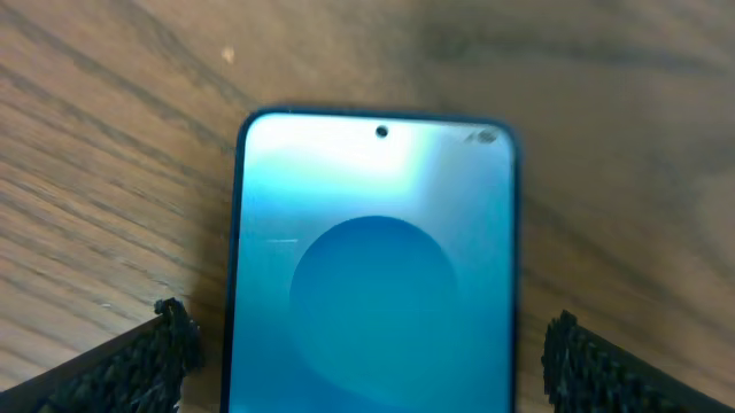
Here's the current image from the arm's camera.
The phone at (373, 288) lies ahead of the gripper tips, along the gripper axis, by 8 millimeters.
